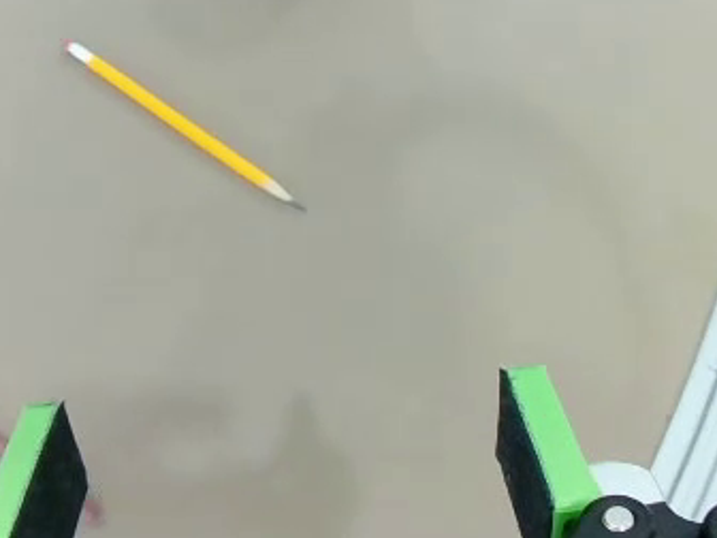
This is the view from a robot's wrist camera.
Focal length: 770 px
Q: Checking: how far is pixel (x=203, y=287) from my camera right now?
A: 386 mm.
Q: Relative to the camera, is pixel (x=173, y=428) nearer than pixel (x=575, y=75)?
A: Yes.
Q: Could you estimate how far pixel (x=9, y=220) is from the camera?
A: 371 mm.
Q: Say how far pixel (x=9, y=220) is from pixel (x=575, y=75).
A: 341 mm.
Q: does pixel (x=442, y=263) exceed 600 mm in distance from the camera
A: No.
